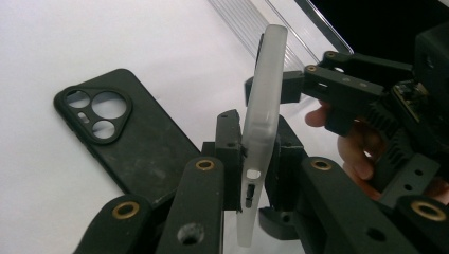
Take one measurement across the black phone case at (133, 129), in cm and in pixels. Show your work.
Actual size ≈ 7.4 cm
Edges: (98, 160), (160, 107)
Apparent size = √((160 - 98)² + (160 - 107)²) = 82 px
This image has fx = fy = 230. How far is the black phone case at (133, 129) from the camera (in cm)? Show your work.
Depth = focal length × actual size / apparent size = 230 × 7.4 / 82 = 20.8 cm
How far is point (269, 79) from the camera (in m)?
0.09
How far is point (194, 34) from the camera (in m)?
0.32
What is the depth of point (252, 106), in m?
0.09
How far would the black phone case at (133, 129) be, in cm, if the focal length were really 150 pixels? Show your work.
Depth = focal length × actual size / apparent size = 150 × 7.4 / 82 = 13.5 cm
